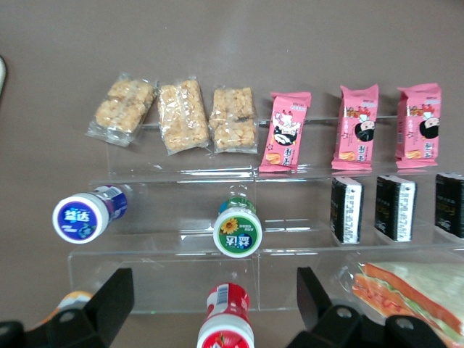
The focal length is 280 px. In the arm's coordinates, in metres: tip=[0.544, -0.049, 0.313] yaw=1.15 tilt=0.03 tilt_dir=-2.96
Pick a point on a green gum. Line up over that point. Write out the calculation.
Green gum: pixel (238, 230)
Going straight down, the gripper lands at: (233, 186)
Gap right in the image: about 0.009 m
Gap up in the image: about -0.025 m
Image right, in the arm's axes = (cos(yaw), sin(yaw)) = (cos(1.15), sin(1.15)) = (0.408, 0.913)
Image up, in the arm's axes = (-sin(yaw), cos(yaw)) = (-0.913, 0.408)
Move = gap right * image right + gap up * image up = 0.009 * (0.408, 0.913) + (-0.025) * (-0.913, 0.408) = (0.026, -0.002) m
New position = tip + move = (0.544, -0.049) + (0.026, -0.002) = (0.570, -0.051) m
Distance to move = sqrt(0.026^2 + (-0.002)^2) = 0.026 m
Already lined up (within 0.02 m)? 0.026 >= 0.02, so no
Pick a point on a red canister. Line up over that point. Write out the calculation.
Red canister: pixel (225, 330)
Going straight down, the gripper lands at: (233, 186)
Gap right in the image: about -0.003 m
Gap up in the image: about -0.100 m
Image right, in the arm's axes = (cos(yaw), sin(yaw)) = (cos(1.15), sin(1.15)) = (0.408, 0.913)
Image up, in the arm's axes = (-sin(yaw), cos(yaw)) = (-0.913, 0.408)
Move = gap right * image right + gap up * image up = -0.003 * (0.408, 0.913) + (-0.100) * (-0.913, 0.408) = (0.090, -0.044) m
New position = tip + move = (0.544, -0.049) + (0.090, -0.044) = (0.634, -0.093) m
Distance to move = sqrt(0.090^2 + (-0.044)^2) = 0.100 m
Already lined up (within 0.02 m)? 0.100 >= 0.02, so no
